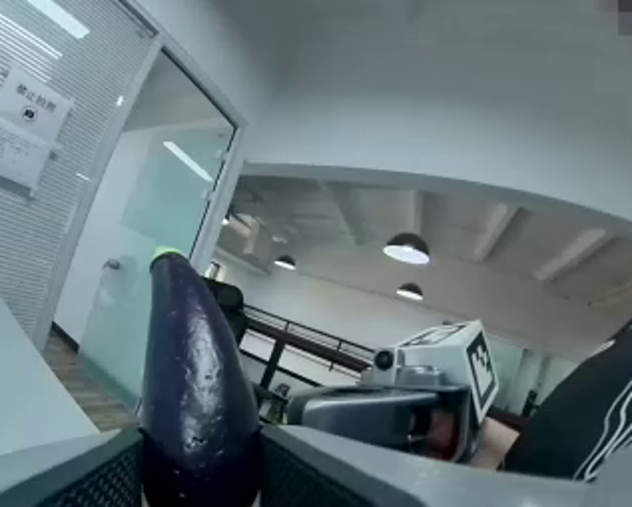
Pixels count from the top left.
**Which is closer: the point at (325, 80), the eggplant? Use a full sentence.**
The nearer to the camera, of the point at (325, 80) and the eggplant, is the eggplant.

